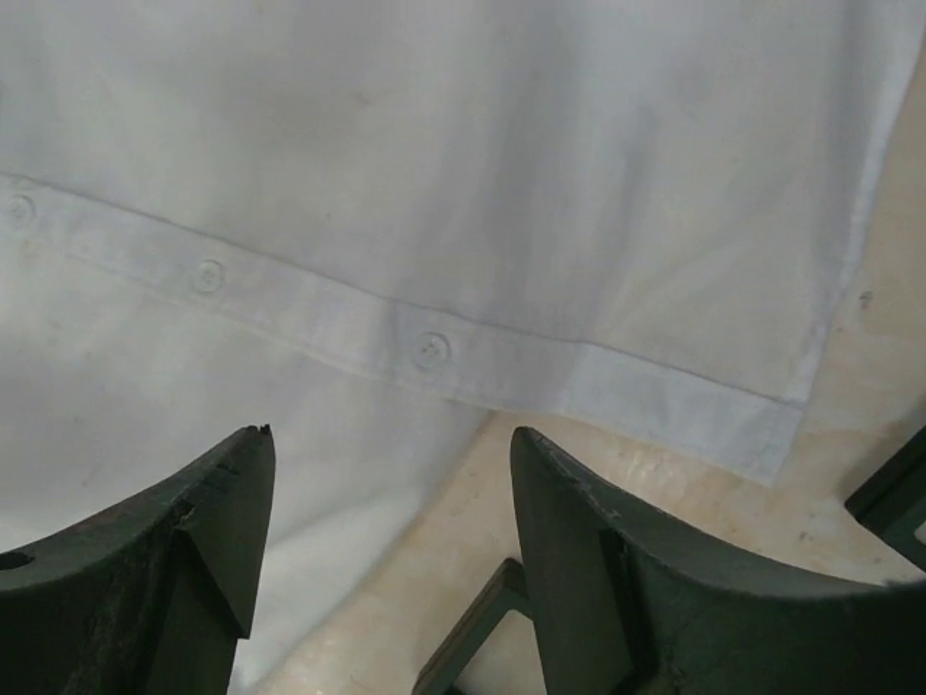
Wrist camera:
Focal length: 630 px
Prompt: left or right to line up w/ the cloth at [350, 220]?
a) left b) right
Response: a)

Prompt: How far should I advance the hand so its fingertips are level with the cloth?
a) 178 mm b) 103 mm
Response: b)

